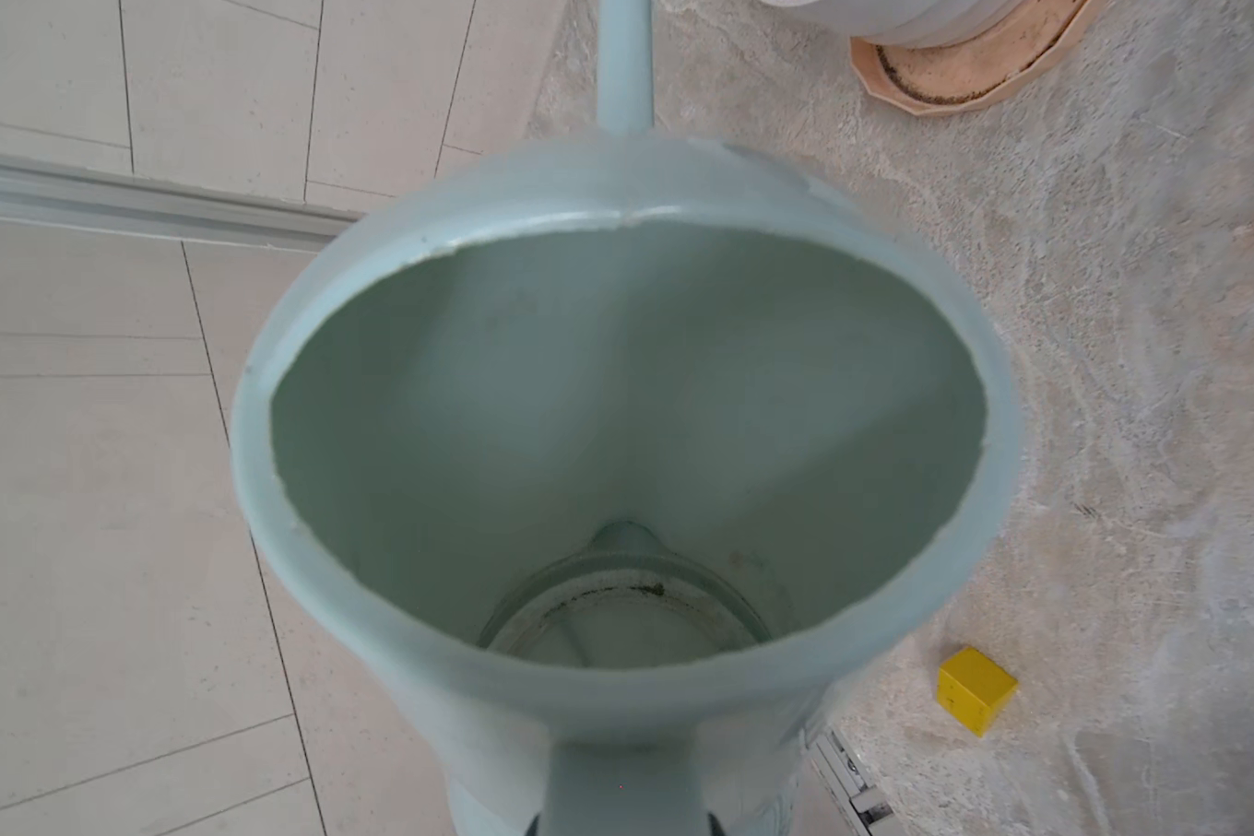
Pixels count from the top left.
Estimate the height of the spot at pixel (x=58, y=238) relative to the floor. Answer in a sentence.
It's 0.363 m up.

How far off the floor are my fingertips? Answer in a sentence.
The drop is 0.302 m.

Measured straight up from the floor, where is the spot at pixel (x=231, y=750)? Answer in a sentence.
It's 0.321 m up.

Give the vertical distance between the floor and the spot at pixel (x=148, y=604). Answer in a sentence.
Its height is 0.345 m.

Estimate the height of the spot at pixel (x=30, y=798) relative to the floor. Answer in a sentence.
It's 0.398 m up.

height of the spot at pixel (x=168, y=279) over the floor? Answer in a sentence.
Its height is 0.300 m.

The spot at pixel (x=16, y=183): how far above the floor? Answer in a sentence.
Its height is 0.381 m.

